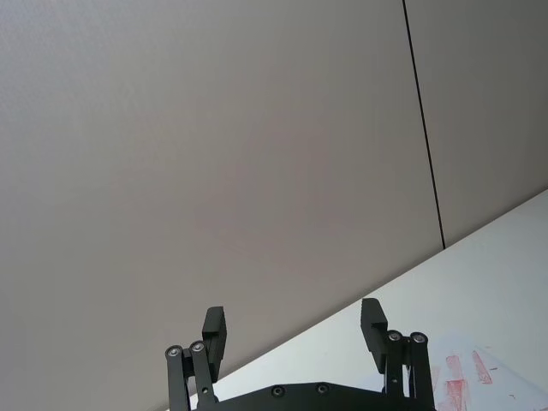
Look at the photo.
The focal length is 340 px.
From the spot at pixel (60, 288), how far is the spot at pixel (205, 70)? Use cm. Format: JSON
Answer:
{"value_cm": 27.8}
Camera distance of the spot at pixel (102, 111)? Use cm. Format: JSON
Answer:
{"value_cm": 33.7}
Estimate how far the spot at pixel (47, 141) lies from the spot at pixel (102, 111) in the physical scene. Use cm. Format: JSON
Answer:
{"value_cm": 5.8}
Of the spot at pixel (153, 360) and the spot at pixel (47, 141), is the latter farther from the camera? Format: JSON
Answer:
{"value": false}
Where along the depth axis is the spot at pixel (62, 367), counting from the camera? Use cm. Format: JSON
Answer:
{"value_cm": 36.3}
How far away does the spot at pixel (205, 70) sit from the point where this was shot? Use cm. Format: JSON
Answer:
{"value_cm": 36.8}
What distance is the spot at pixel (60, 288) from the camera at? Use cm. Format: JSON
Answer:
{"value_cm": 35.0}
